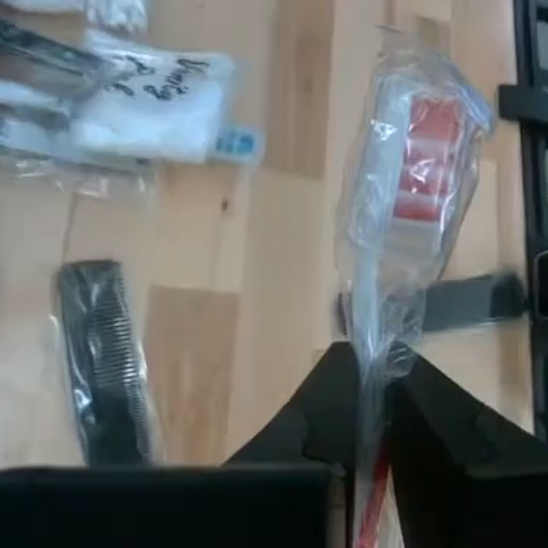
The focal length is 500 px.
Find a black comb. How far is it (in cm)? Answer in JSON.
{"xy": [107, 358], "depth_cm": 24.2}
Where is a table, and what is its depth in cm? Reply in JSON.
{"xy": [248, 229], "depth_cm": 27.8}
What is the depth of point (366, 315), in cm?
9.5
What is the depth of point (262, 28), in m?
0.308
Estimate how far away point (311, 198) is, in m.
0.294
